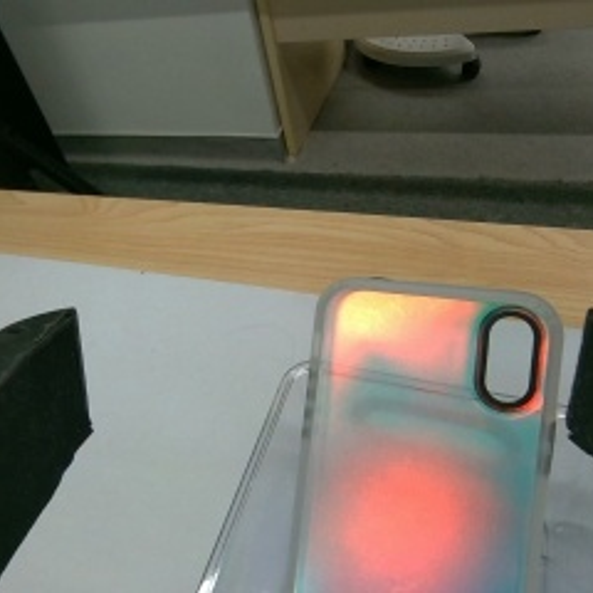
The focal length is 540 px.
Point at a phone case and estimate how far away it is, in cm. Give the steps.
Pixel: (431, 411)
Endpoints: (305, 432), (549, 455)
Size in pixels = √((549 - 305)² + (455 - 432)²) = 245 px
Real size ≈ 7.3 cm
Depth = focal length × real size / size in pixels = 540 × 7.3 / 245 = 16.1 cm
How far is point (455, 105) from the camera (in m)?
1.527
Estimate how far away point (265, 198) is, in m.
1.411
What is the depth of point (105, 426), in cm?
27.5
